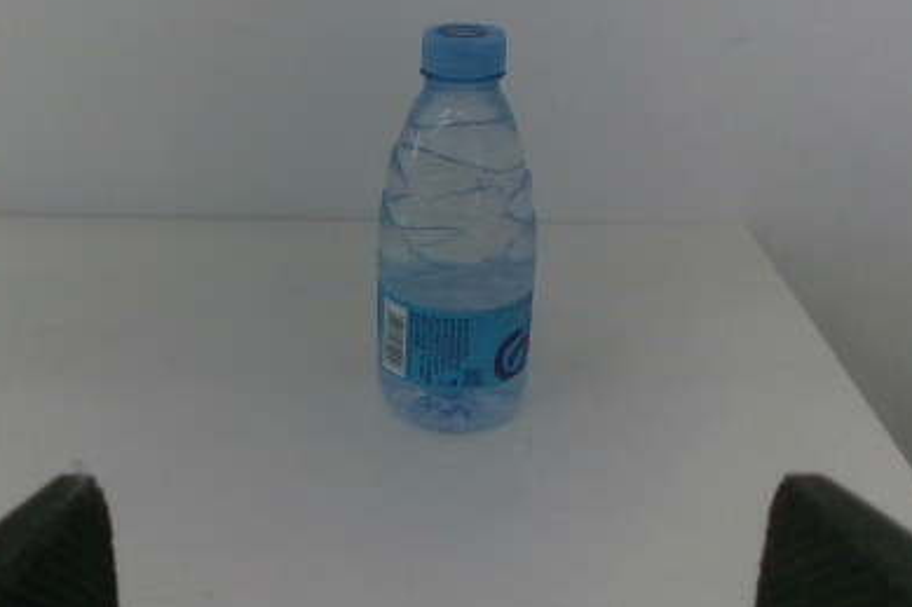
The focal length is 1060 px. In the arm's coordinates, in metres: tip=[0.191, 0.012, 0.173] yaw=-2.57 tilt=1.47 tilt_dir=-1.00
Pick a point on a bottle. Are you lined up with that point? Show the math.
Bottle: at (458, 223)
Where the gripper would land if lowered straight down: below the image
Offset right in the image ≈ 0.025 m
Offset up in the image ≈ 0.281 m
Image right, in the arm's axes = (cos(yaw), sin(yaw)) = (cos(-2.57), sin(-2.57)) = (-0.841, -0.541)
Image up, in the arm's axes = (-sin(yaw), cos(yaw)) = (0.541, -0.841)
Move = offset right · image right + offset up · image up = 0.025 · (-0.841, -0.541) + 0.281 · (0.541, -0.841) = (0.131, -0.250) m
New position = tip + move = (0.191, 0.012) + (0.131, -0.250) = (0.322, -0.238) m
Distance to move = √(0.131² + (-0.250)²) = 0.282 m
Lined up (within 0.02 m)? 0.282 ≥ 0.02, so no
